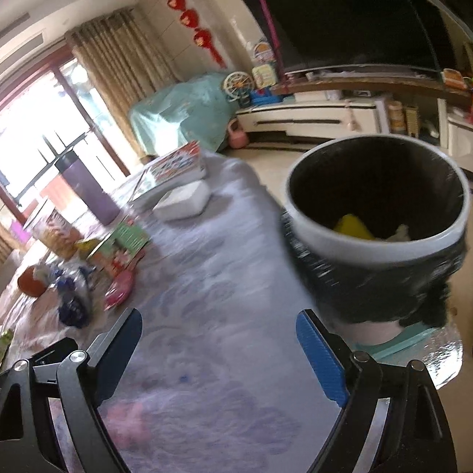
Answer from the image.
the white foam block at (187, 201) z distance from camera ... 10.7 in
